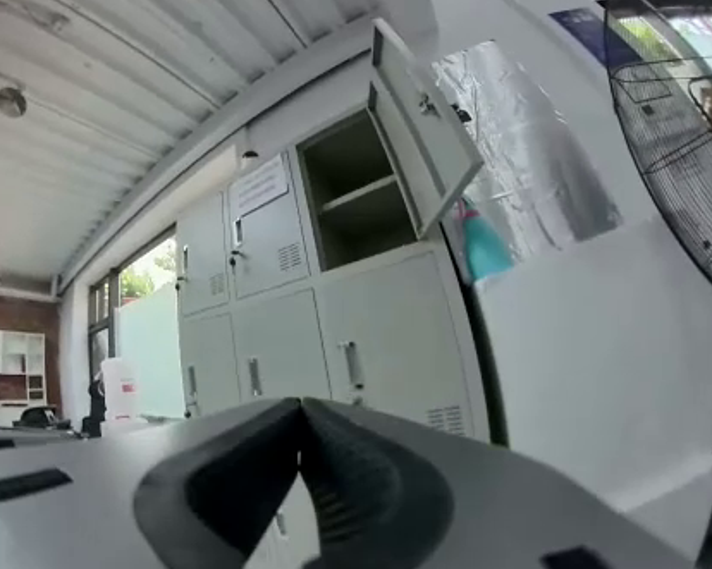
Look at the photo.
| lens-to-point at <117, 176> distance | 1.56 m |
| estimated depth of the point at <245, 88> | 1.36 m |
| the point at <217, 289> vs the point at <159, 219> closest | the point at <217, 289> |
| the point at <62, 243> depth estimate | 1.96 m |
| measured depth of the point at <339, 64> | 1.26 m |
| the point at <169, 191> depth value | 1.68 m |
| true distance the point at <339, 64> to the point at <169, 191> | 1.60 m |
